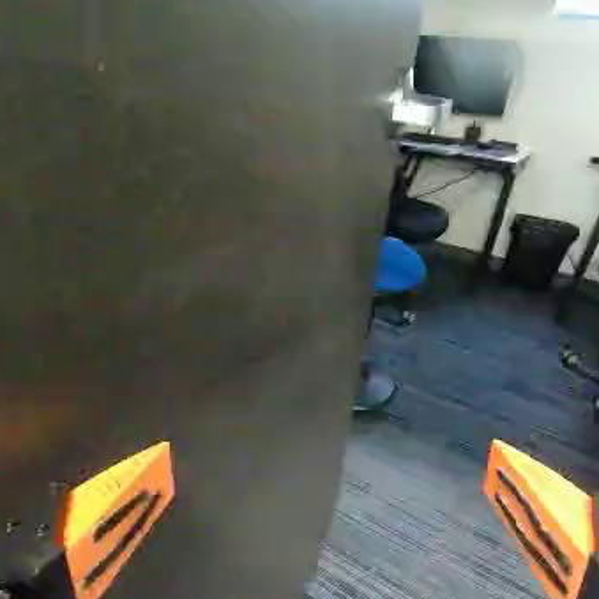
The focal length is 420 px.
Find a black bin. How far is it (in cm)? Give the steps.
Pixel: (541, 241)
Opposite edges: (509, 247), (562, 258)
Size in the image = sqrt((562 - 509)**2 + (258 - 247)**2) = 54 px
Real size ~ 31.8 cm
Distance = focal length * real size / size in the image = 420 * 31.8 / 54 = 247.3 cm
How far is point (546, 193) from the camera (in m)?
2.599
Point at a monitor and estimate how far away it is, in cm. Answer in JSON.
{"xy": [470, 73], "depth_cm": 237.2}
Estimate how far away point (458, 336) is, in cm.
208.0
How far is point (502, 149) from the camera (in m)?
2.504
